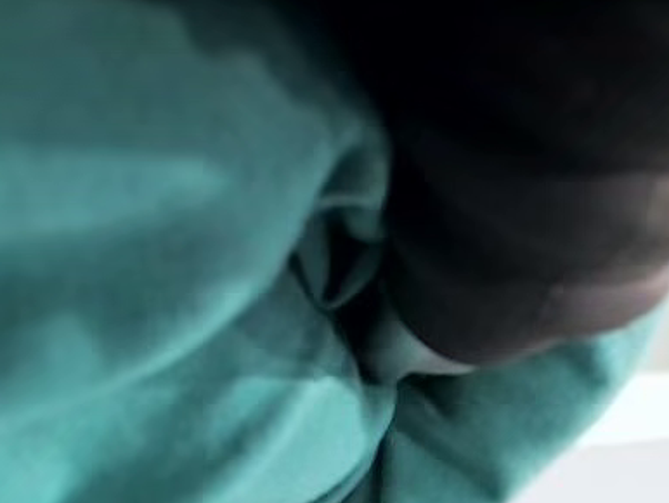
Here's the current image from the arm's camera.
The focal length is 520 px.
Query: How far is point <179, 198> from where the picture was taken (inches)? Roughly is fine. Number only.
Result: 3
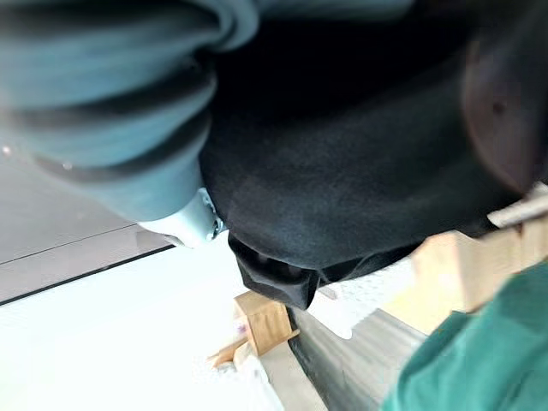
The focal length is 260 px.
Query: How far is point <492, 140> from where the picture was taken (inches)? Roughly is fine. Number only.
Result: 4
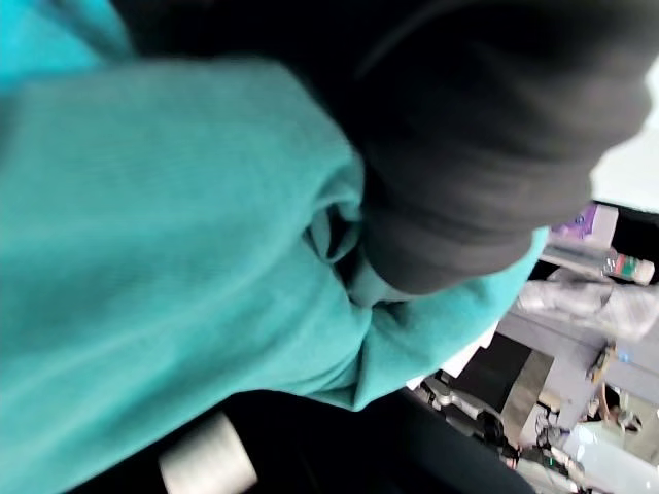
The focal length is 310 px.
Query: How far is point <252, 231> from where the picture was taken (inches)? Roughly is fine. Number only.
Result: 3
